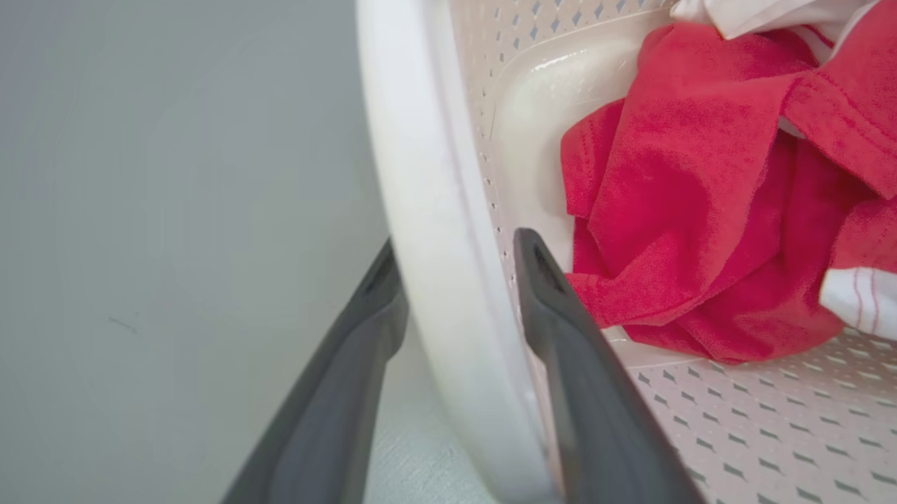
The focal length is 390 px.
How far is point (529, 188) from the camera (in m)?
0.192
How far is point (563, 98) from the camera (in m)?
0.194
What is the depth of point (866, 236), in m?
0.124
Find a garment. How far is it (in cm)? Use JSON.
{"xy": [721, 205], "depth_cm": 13.4}
